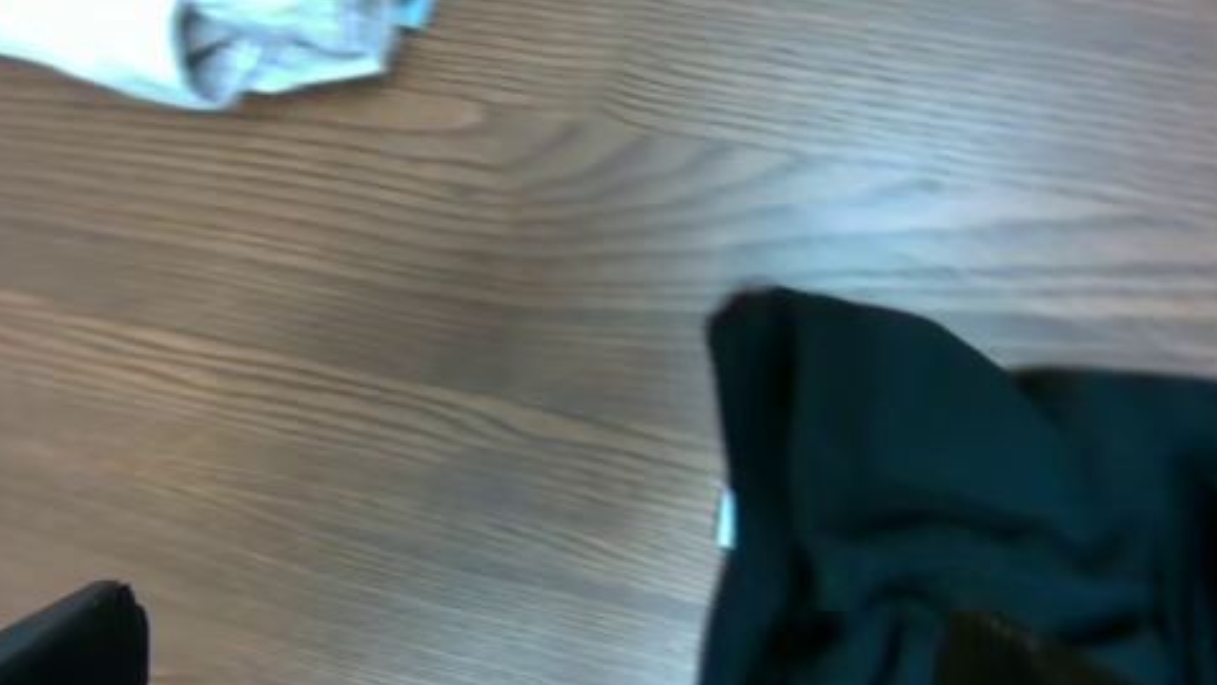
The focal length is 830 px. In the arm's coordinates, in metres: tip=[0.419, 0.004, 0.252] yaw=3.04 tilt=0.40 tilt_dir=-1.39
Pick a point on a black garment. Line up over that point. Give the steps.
Black garment: pixel (1111, 505)
Spot straight below the gripper: (615, 373)
Gap right in the picture: about 0.184 m
Gap up in the picture: about -0.042 m
Picture right, in the arm's axes = (cos(yaw), sin(yaw)) = (cos(3.04), sin(3.04)) = (-0.995, 0.101)
Picture up, in the arm's axes = (-sin(yaw), cos(yaw)) = (-0.101, -0.995)
Move = gap right * picture right + gap up * picture up = 0.184 * (-0.995, 0.101) + (-0.042) * (-0.101, -0.995) = (-0.179, 0.060) m
Target = tip + move = (0.419, 0.004) + (-0.179, 0.060) = (0.240, 0.064) m
Length of the move = sqrt((-0.179)^2 + 0.060^2) = 0.189 m
Lined up before moving (within 0.02 m)? 0.189 >= 0.02, so no
